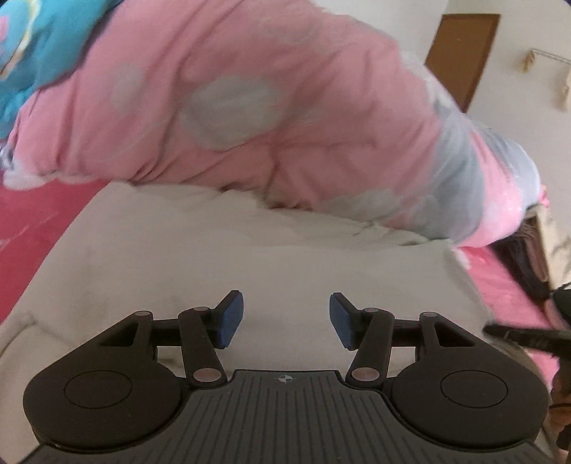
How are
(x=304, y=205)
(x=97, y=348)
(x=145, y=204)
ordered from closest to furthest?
(x=97, y=348)
(x=145, y=204)
(x=304, y=205)

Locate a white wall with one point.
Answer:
(520, 89)

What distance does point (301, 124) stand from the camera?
258 mm

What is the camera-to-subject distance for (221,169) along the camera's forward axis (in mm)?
293

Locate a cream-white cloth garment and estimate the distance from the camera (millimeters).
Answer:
(221,256), 214 millimeters

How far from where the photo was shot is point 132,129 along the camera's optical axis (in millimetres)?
214

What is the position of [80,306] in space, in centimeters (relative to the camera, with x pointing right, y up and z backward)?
(-13.0, -4.5, -12.5)

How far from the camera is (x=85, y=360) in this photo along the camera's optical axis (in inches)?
2.12

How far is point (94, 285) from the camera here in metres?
0.139

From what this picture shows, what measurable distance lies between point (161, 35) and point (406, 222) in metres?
0.365

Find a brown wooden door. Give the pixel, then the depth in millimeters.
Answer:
(464, 57), 1489 millimeters

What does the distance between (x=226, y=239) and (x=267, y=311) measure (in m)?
0.088

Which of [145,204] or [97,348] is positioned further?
[145,204]

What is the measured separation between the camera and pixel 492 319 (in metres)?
0.256

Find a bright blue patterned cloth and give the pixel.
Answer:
[32, 50]

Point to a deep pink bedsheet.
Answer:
[24,228]

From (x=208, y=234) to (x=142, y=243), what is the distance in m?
0.063

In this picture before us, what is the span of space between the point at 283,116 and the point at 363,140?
0.294ft

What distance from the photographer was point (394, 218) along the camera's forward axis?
345 millimetres

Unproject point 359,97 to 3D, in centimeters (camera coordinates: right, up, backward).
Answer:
(6.9, 13.4, -22.8)

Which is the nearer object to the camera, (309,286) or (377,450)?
(377,450)

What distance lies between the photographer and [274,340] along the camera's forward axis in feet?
0.524
